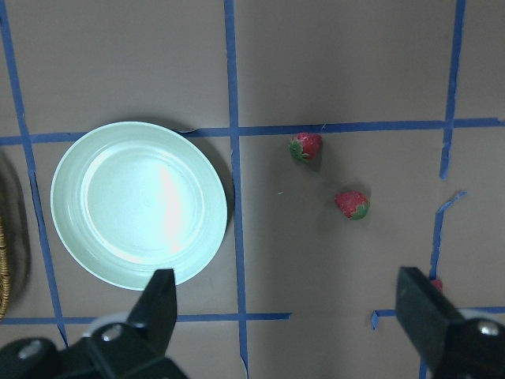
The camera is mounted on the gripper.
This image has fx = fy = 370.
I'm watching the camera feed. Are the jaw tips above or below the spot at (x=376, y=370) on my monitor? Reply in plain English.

The jaw tips appear above the spot at (x=376, y=370) in the photo.

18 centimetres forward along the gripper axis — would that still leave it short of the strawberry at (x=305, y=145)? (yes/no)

yes

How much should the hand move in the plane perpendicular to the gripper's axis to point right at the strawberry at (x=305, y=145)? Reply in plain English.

Needs 3.2 centimetres to the right and 3.5 centimetres up to point at the strawberry at (x=305, y=145).

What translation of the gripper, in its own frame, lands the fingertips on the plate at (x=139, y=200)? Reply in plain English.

The hand-frame displacement from the fingertips to the plate at (x=139, y=200) is 15.6 centimetres to the left, 3.2 centimetres down and 26.4 centimetres forward.

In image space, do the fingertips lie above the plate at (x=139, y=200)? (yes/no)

No.

